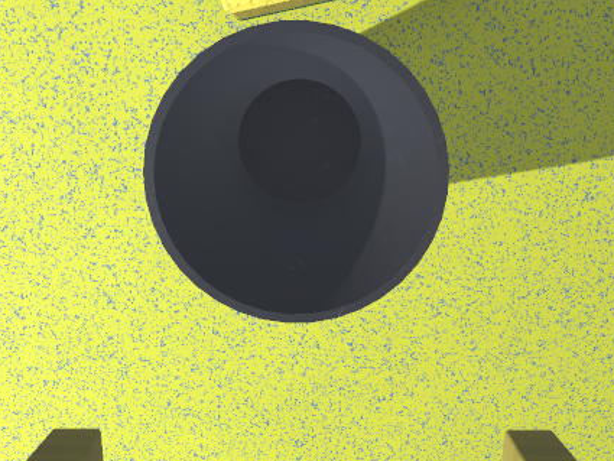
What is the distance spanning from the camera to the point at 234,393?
0.297m

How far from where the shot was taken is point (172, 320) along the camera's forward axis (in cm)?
28.6

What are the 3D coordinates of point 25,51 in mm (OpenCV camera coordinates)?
(-123, -78, 252)

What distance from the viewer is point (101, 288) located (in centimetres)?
28.1

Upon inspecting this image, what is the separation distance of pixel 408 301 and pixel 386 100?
12.4 cm

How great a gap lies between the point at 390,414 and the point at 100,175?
18.9 centimetres

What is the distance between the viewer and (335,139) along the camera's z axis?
10.17 inches

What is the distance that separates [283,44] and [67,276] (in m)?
0.174

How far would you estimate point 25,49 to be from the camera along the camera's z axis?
252mm

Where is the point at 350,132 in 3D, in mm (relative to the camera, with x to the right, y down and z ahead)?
(19, -44, 258)

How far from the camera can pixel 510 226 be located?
273 mm

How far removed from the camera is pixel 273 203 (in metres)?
0.259

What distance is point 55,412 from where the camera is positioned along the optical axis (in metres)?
0.300
